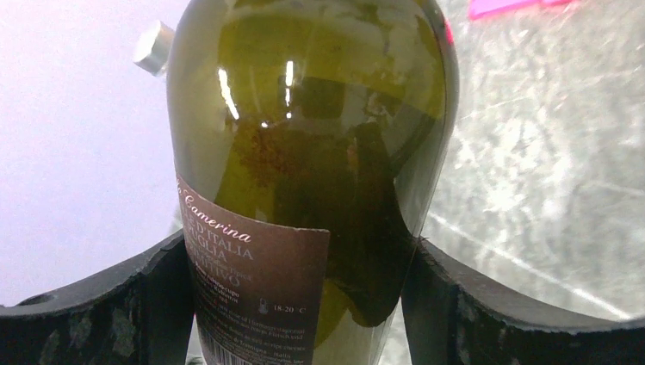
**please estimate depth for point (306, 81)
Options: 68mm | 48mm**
68mm

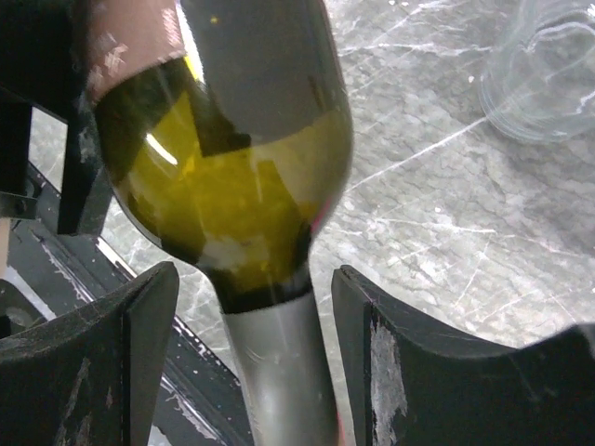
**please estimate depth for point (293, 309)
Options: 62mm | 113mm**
113mm

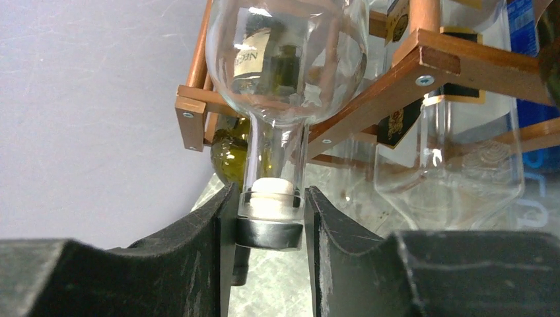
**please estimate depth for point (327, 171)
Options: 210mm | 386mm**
386mm

